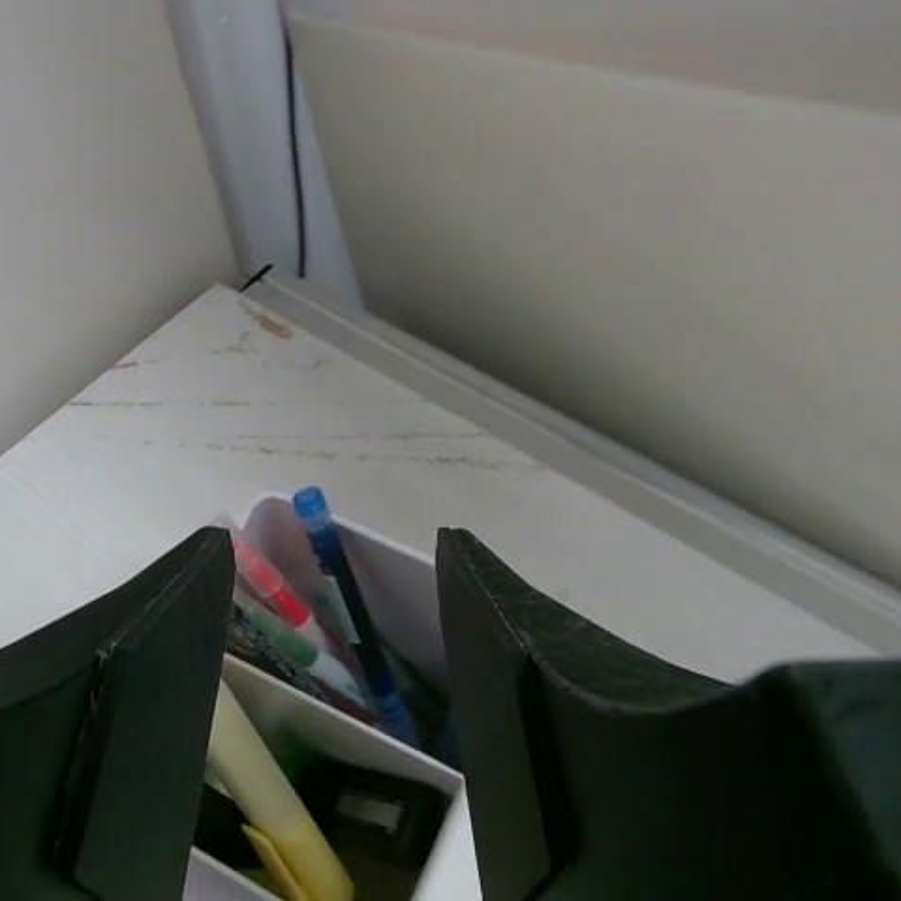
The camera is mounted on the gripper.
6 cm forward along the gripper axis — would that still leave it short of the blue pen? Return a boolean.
false
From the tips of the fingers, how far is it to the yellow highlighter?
10.4 cm from the fingertips.
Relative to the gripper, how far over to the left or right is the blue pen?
Probably 0.9 cm left.
